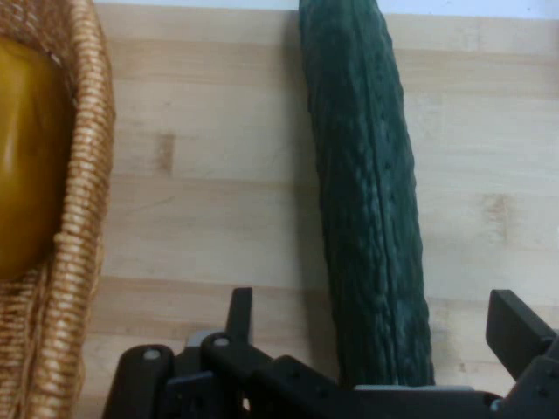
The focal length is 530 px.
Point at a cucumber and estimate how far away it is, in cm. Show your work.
Position in the image: (373, 249)
Opposite edges: (319, 197), (414, 187)
Size in the image = sqrt((414 - 319)^2 + (197 - 187)^2) = 96 px
True size ≈ 3.6 cm
Distance from the camera = focal length * true size / size in the image = 530 * 3.6 / 96 = 19.9 cm
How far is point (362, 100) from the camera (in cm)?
20.3
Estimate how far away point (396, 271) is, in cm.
18.7
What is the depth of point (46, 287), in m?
0.214
